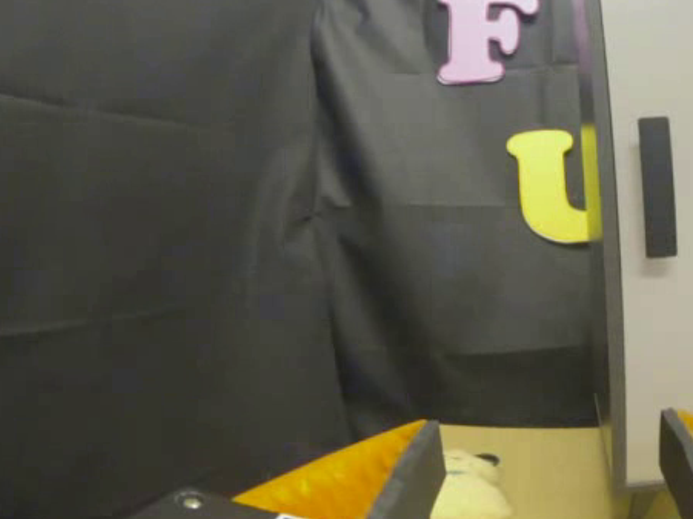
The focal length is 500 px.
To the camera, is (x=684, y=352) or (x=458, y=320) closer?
(x=684, y=352)

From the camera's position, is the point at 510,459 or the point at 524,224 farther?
the point at 524,224

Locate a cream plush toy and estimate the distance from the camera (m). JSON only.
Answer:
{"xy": [466, 501], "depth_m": 0.587}

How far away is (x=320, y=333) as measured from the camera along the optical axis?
3.883 feet

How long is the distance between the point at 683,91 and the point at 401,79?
0.920m

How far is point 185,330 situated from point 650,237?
798 mm

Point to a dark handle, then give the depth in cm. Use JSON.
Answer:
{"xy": [656, 188], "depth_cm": 37.9}

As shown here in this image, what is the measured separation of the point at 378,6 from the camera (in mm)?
1225

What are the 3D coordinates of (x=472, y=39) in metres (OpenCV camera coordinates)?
(0.311, -0.677, 1.175)

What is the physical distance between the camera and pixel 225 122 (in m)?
1.009

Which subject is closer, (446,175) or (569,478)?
(569,478)

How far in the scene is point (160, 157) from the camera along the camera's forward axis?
87.5 cm

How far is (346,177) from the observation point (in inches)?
46.60

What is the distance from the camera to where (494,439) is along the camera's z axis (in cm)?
88.0

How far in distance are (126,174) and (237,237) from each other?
0.293m

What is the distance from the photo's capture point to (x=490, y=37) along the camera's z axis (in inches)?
45.64

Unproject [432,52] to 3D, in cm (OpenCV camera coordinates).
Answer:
(20.5, -62.7, 120.3)

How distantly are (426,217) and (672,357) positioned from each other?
2.390ft

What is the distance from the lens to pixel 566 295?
96.3 cm
